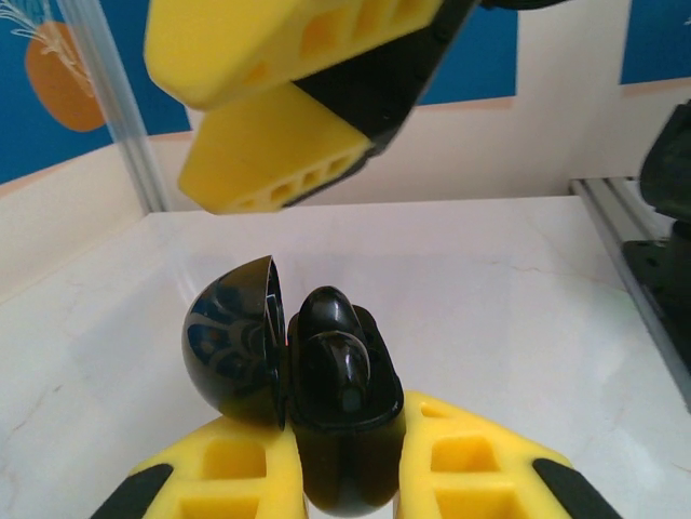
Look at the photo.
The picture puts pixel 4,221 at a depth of 57.0 cm.
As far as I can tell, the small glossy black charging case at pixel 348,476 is 7.0 cm from the camera.
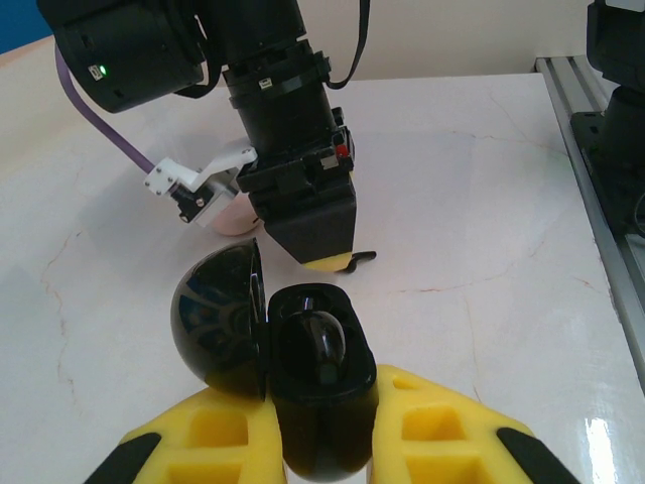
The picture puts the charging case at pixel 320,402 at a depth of 6.7 cm.
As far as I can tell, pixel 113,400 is 25.6 cm from the camera.
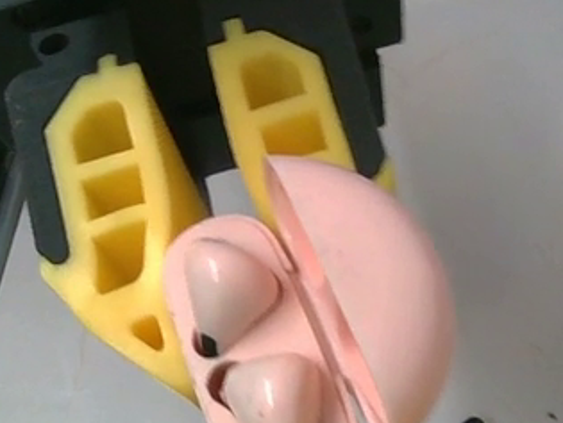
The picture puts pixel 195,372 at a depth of 10.6 cm.
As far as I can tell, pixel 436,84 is 46.5 cm from the camera.
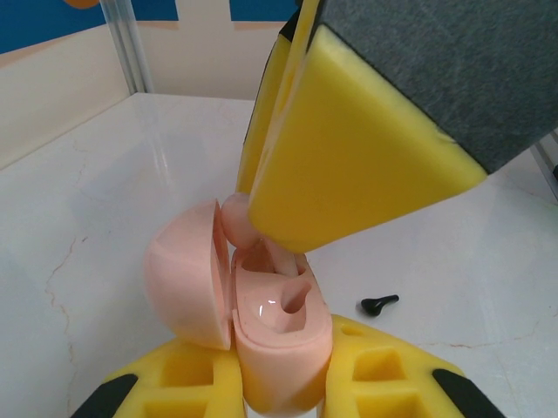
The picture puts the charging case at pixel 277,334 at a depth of 6.9 cm.
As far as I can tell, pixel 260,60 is 65.9 cm from the camera.
